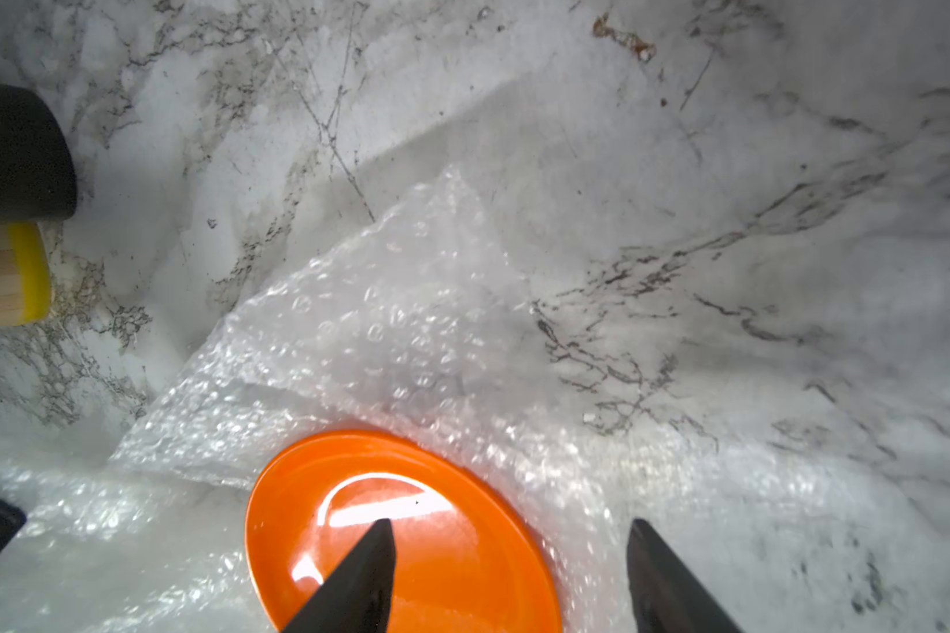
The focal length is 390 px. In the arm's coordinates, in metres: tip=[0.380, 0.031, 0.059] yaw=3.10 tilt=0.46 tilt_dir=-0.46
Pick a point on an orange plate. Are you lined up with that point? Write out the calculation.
Orange plate: pixel (474, 625)
Going straight down, the gripper lands at: (577, 430)
Error right in the picture ≈ -0.042 m
Error up in the picture ≈ -0.104 m
Picture right, in the arm's axes = (cos(yaw), sin(yaw)) = (cos(3.10), sin(3.10)) = (-0.999, 0.042)
Picture up, in the arm's axes = (-sin(yaw), cos(yaw)) = (-0.042, -0.999)
Move = error right × picture right + error up × picture up = -0.042 × (-0.999, 0.042) + (-0.104) × (-0.042, -0.999) = (0.046, 0.102) m
Target = tip + move = (0.380, 0.031) + (0.046, 0.102) = (0.426, 0.133) m
Length of the move = √(0.046² + 0.102²) = 0.112 m
Lined up (within 0.02 m)? 0.112 ≥ 0.02, so no
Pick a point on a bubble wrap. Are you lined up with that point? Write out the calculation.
Bubble wrap: pixel (443, 314)
Going straight down, the gripper lands at: (577, 430)
Error right in the picture ≈ -0.056 m
Error up in the picture ≈ 0.035 m
Picture right, in the arm's axes = (cos(yaw), sin(yaw)) = (cos(3.10), sin(3.10)) = (-0.999, 0.042)
Picture up, in the arm's axes = (-sin(yaw), cos(yaw)) = (-0.042, -0.999)
Move = error right × picture right + error up × picture up = -0.056 × (-0.999, 0.042) + 0.035 × (-0.042, -0.999) = (0.054, -0.037) m
Target = tip + move = (0.380, 0.031) + (0.054, -0.037) = (0.434, -0.006) m
Length of the move = √(0.054² + (-0.037)²) = 0.065 m
Lined up (within 0.02 m)? 0.065 ≥ 0.02, so no
